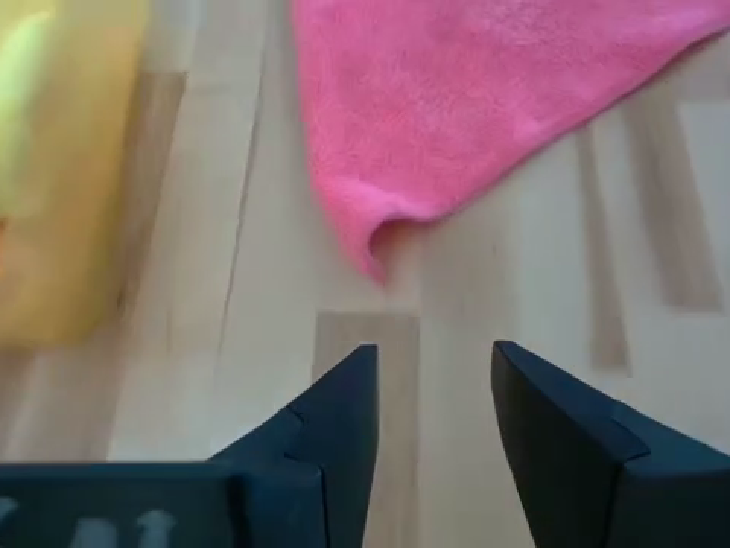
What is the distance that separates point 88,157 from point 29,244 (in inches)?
2.51

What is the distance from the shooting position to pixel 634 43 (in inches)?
10.13

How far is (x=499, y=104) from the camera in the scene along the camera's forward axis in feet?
0.833

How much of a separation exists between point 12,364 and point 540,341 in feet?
0.791

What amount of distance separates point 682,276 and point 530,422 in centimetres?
17.1

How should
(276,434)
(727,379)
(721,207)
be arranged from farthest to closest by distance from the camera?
(721,207) → (727,379) → (276,434)

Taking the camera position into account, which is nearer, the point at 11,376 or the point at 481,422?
the point at 481,422

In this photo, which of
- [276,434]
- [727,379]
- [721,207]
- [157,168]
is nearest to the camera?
[276,434]

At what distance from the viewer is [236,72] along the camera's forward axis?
285 millimetres

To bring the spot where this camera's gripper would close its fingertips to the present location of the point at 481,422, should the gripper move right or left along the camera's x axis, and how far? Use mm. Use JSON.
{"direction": "right", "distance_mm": 32}

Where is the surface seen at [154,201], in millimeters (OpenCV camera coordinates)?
(-108, -37, 259)

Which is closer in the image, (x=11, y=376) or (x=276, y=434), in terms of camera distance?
(x=276, y=434)

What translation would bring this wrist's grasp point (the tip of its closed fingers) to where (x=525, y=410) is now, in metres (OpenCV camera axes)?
(0.013, 0.004, -0.024)

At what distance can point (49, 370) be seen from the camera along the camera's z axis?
231mm

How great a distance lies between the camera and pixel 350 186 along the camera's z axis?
0.781ft

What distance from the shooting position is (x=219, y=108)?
0.906ft

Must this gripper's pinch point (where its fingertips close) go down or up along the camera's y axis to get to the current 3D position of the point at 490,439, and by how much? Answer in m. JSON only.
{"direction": "down", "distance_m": 0.046}

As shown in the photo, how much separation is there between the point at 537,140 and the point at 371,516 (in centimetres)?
18.9

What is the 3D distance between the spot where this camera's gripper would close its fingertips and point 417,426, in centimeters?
10.2

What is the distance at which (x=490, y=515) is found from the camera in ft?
0.609

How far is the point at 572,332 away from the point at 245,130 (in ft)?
0.637

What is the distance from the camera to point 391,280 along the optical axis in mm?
226

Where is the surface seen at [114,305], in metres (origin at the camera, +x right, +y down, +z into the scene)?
(-0.119, 0.015, 0.240)

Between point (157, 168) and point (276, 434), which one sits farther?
point (157, 168)

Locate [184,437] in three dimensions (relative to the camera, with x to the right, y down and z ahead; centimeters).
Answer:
(-7.7, 7.0, 21.2)

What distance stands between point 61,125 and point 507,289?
20.3 centimetres

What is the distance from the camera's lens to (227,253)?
242mm
